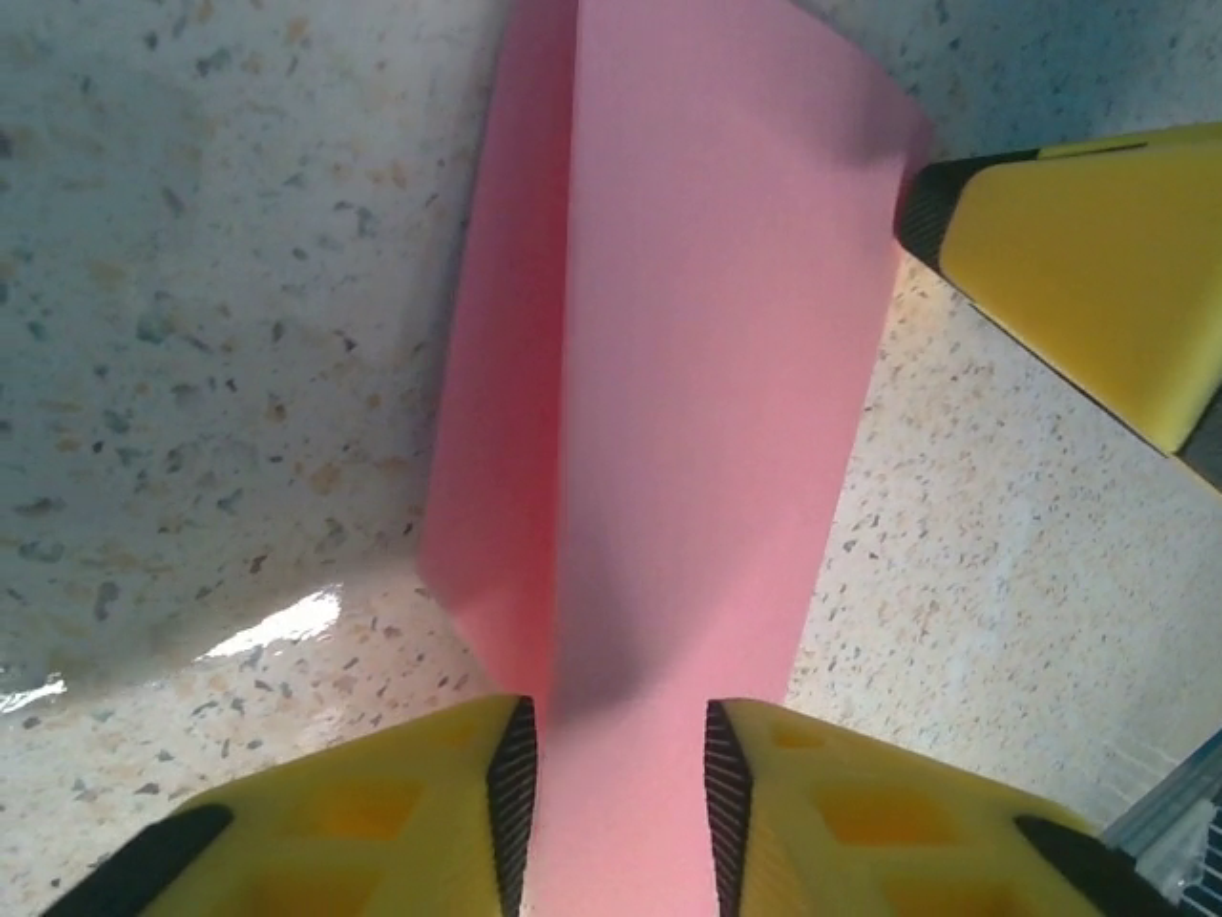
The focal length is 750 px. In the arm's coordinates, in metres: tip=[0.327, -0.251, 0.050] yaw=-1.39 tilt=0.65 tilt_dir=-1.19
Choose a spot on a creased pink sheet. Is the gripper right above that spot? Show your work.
Creased pink sheet: pixel (680, 262)
Spot straight below the gripper: (485, 604)
Offset right in the picture ≈ 0.038 m
Offset up in the picture ≈ 0.052 m
Picture right, in the arm's axes = (cos(yaw), sin(yaw)) = (cos(-1.39), sin(-1.39)) = (0.180, -0.984)
Picture up, in the arm's axes = (-sin(yaw), cos(yaw)) = (0.984, 0.180)
Move = offset right * picture right + offset up * picture up = 0.038 * (0.180, -0.984) + 0.052 * (0.984, 0.180) = (0.058, -0.028) m
Target = tip + move = (0.327, -0.251) + (0.058, -0.028) = (0.385, -0.279) m
Length of the move = sqrt(0.058^2 + (-0.028)^2) = 0.064 m
Lined up (within 0.02 m)? 0.064 >= 0.02, so no
